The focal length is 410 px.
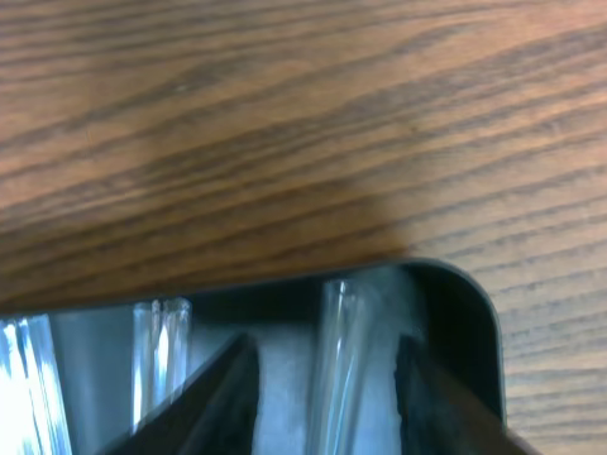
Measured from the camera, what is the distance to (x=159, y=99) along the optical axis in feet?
0.472

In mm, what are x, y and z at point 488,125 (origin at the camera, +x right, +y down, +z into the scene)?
(65, -36, 141)

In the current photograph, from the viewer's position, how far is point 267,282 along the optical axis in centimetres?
14.5

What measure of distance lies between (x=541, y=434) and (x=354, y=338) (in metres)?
0.082

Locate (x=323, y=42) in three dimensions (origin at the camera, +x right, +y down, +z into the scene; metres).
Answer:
(0.007, -0.063, 0.140)

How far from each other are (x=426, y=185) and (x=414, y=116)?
24 mm

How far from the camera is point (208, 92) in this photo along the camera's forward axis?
0.143 metres

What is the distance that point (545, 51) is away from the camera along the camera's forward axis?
5.42 inches

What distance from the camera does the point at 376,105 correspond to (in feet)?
0.465

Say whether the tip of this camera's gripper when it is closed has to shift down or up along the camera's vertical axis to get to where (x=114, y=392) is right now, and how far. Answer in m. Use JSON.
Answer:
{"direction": "down", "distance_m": 0.029}

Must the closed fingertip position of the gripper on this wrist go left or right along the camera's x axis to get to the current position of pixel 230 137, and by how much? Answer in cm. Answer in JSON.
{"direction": "left", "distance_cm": 3.1}

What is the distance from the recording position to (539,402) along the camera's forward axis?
0.487ft

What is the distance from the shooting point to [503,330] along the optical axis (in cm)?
14.7

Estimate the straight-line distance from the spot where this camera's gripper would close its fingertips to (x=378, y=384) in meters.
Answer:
0.060

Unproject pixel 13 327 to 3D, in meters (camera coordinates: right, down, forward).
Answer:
(-0.099, 0.034, 0.146)

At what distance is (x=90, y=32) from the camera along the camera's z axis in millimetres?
143

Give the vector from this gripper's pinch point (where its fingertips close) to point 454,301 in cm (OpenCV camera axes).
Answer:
(4.0, -0.7, 2.6)

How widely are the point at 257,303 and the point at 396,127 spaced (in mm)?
79

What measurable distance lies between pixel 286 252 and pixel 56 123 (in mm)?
90

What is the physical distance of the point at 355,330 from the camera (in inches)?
5.70

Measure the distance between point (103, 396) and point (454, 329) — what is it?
4.92 inches

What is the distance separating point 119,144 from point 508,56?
5.42 inches
